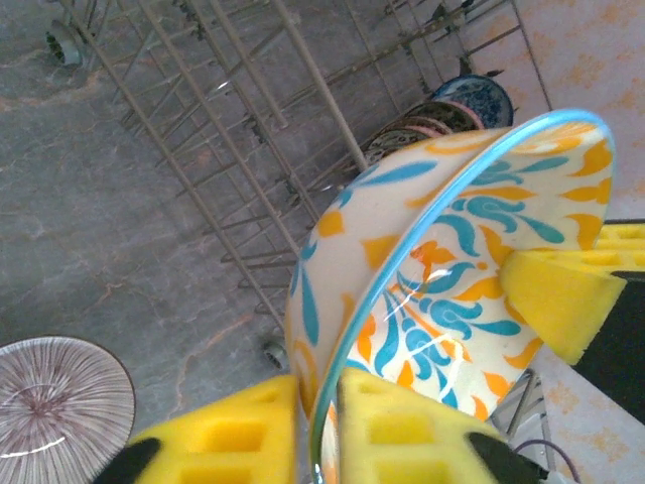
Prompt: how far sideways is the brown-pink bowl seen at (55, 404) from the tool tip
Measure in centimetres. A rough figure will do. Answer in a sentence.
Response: The side offset from the fingertips to the brown-pink bowl seen at (55, 404) works out to 20 centimetres to the left.

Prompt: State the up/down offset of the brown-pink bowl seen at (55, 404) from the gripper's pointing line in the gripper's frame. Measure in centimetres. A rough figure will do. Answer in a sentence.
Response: To bring the jaws onto the brown-pink bowl seen at (55, 404) vertically in the wrist view, the gripper should travel 16 centimetres down.

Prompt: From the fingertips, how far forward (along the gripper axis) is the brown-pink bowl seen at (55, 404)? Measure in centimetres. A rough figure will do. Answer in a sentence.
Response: The forward offset of the brown-pink bowl seen at (55, 404) from the gripper's fingertips along the tool axis is 14 centimetres.

